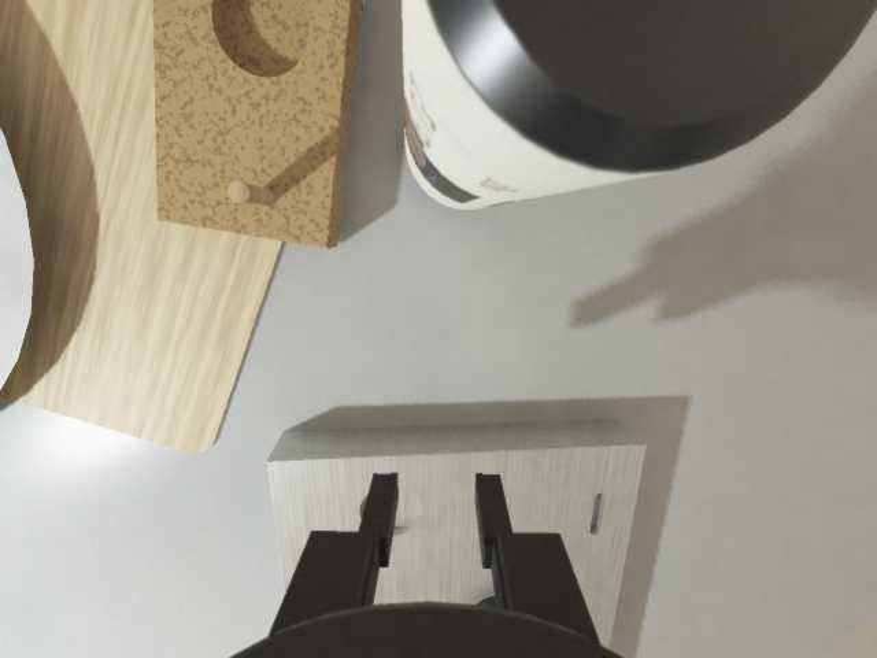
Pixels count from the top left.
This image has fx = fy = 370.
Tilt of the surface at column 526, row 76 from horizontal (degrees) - 45°
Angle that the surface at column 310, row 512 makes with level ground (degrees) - 0°
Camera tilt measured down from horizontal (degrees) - 73°
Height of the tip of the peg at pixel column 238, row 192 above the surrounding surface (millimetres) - 23 millimeters
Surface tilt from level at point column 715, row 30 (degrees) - 0°
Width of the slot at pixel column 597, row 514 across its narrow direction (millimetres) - 5 millimeters
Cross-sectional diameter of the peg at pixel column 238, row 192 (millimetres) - 6 millimeters
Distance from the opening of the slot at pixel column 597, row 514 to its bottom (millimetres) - 5 millimeters
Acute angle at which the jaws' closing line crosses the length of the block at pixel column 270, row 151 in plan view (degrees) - 80°
